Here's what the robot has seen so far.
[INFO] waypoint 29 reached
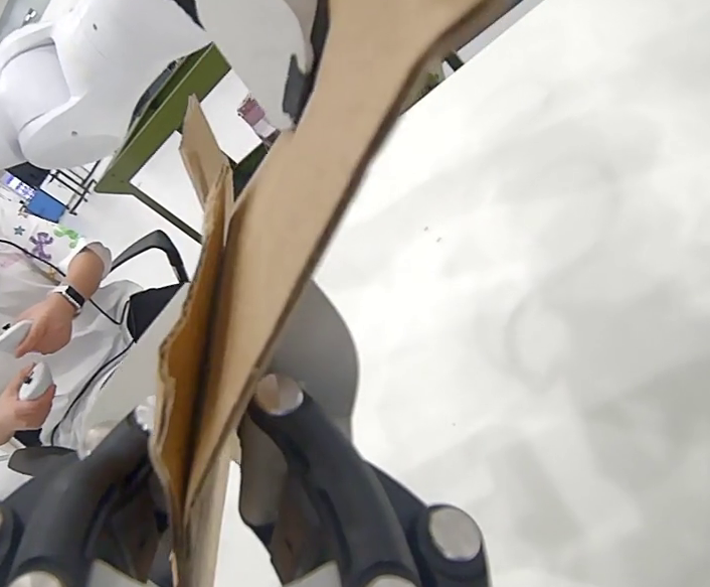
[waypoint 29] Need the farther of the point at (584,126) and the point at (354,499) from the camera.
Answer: the point at (584,126)
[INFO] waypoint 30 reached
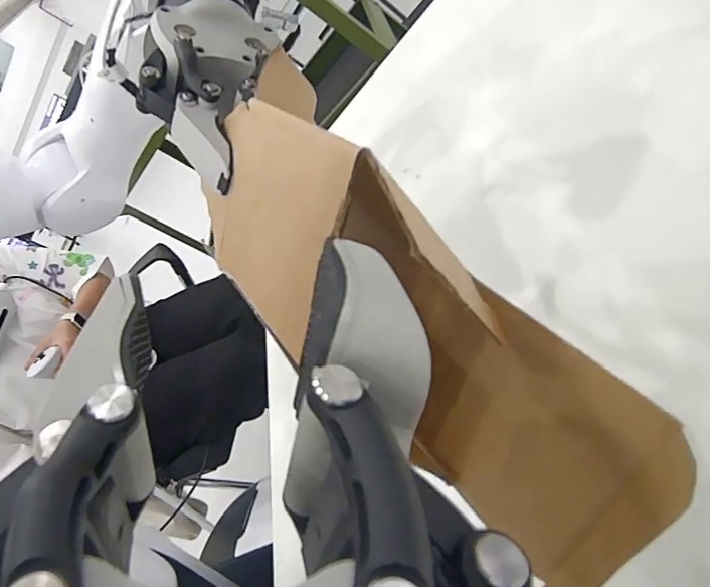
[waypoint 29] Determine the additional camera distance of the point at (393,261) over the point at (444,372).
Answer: roughly 0.095 metres
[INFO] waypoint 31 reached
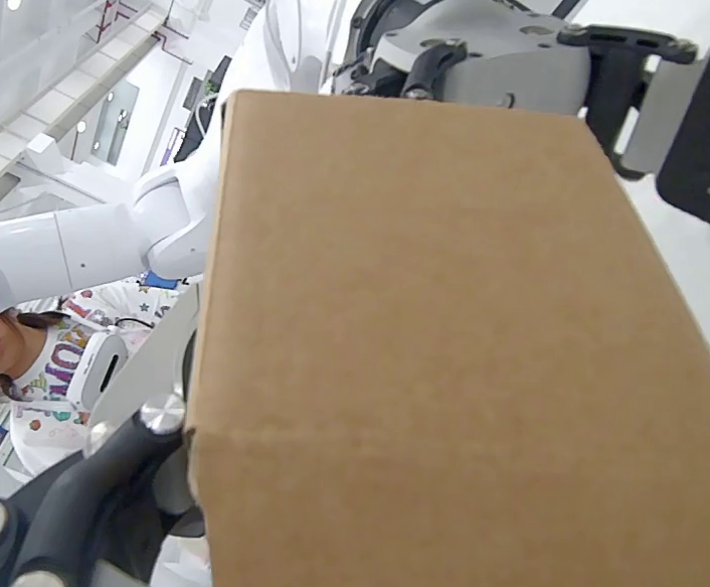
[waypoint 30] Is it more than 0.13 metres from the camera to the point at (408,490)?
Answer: no
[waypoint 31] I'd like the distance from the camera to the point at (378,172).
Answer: roughly 0.097 metres
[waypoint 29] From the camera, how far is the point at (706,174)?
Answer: roughly 0.298 metres
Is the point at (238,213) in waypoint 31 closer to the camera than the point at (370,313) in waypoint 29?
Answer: yes
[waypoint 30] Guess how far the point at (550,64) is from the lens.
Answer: roughly 0.386 metres
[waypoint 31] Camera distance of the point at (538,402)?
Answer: roughly 0.074 metres
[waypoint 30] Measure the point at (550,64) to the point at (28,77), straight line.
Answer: roughly 6.738 metres
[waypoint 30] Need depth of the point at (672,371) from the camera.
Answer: roughly 0.260 metres
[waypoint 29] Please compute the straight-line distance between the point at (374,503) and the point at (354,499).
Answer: roughly 0.003 metres
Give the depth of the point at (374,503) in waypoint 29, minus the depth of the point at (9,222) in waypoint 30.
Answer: -0.368 metres
